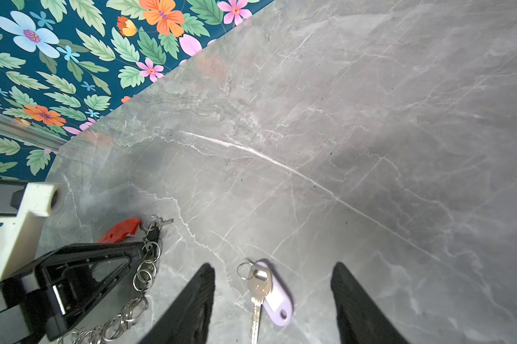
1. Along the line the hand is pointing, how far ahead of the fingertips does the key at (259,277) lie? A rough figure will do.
2 inches
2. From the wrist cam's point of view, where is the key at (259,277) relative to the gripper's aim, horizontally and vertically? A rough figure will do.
0 inches left; 3 inches down
